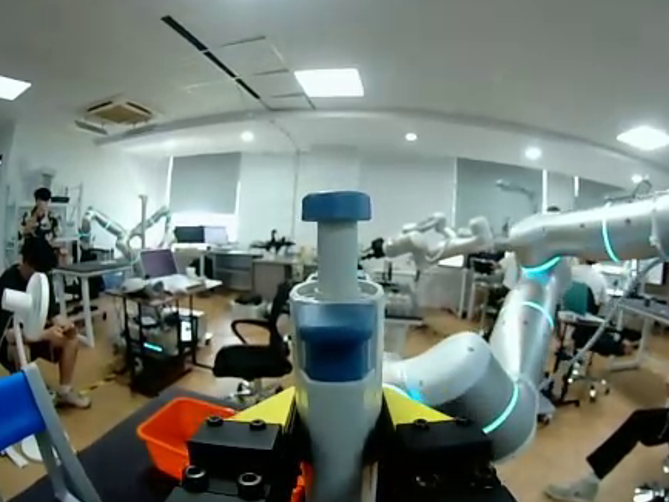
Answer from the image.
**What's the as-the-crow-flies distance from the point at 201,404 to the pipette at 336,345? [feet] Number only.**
2.0

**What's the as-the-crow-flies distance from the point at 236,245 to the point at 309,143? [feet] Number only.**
6.6

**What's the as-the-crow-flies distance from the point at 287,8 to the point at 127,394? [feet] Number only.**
9.3

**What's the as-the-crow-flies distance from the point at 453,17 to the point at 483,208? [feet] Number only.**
12.3

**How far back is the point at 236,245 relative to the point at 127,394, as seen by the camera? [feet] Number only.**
11.2

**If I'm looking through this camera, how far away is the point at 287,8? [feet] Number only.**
5.6

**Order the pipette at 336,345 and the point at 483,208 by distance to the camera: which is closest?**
pipette at 336,345

